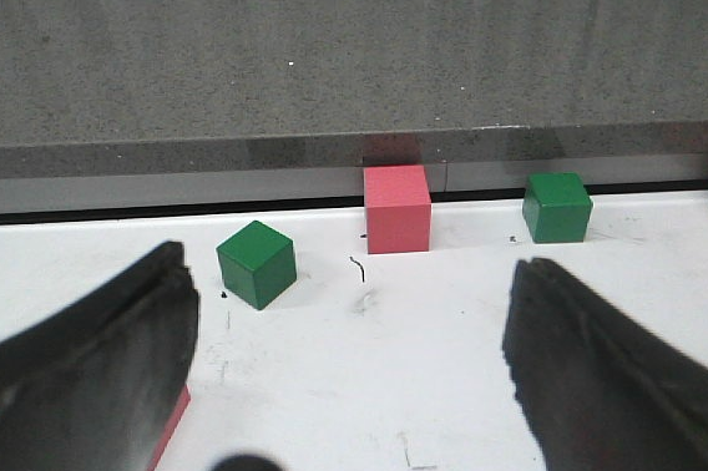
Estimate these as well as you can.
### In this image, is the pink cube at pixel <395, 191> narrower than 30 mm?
No

